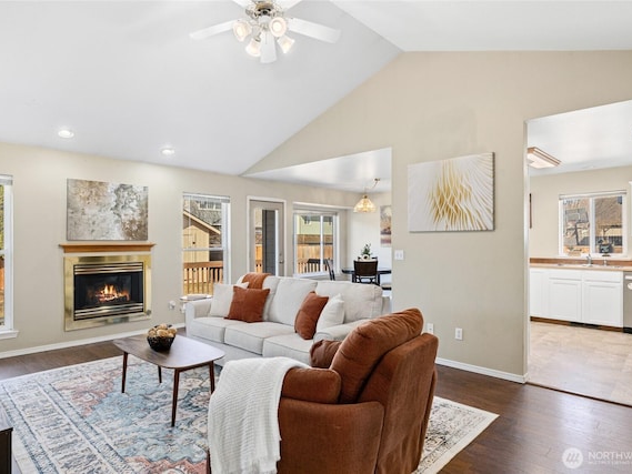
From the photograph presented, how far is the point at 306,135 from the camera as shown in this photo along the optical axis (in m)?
5.45

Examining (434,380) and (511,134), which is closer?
(434,380)

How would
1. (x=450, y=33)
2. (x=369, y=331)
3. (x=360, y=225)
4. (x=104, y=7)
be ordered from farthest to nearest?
(x=360, y=225) > (x=450, y=33) > (x=104, y=7) > (x=369, y=331)

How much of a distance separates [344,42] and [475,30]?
128 cm

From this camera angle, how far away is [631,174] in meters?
5.65

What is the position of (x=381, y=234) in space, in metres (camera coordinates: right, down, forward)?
(1.43, -0.05, 8.59)

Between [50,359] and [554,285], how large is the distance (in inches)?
262

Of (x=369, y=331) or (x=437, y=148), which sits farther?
(x=437, y=148)

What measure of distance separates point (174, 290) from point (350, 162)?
10.3ft

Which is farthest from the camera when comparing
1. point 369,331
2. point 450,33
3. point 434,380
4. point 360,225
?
point 360,225

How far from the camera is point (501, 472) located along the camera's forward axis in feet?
7.16

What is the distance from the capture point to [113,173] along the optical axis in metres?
5.10

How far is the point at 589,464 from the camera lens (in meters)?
2.27

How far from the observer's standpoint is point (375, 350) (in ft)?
5.62

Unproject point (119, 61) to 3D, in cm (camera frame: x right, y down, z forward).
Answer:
(-175, -156, 344)

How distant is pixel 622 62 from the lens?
301 centimetres

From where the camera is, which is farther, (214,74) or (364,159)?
(364,159)

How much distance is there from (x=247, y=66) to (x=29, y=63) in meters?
1.86

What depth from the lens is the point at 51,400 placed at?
3.08m

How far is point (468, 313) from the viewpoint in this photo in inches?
152

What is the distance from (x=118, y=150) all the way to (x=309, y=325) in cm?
345

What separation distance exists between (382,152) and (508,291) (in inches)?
81.9

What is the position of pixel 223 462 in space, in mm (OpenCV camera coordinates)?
(-394, 963, 1659)
